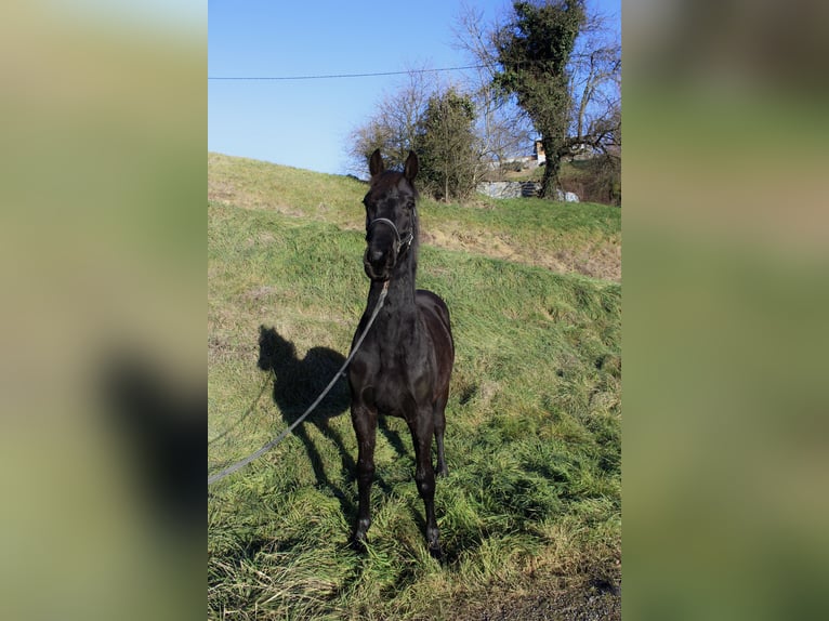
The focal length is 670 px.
Width across the black horse at (400, 344), please. The true width of the black horse at (400, 344) is 0.5 meters.
How far back from the lens is the black horse at (400, 344)? The black horse at (400, 344) sits 3.2 meters from the camera.
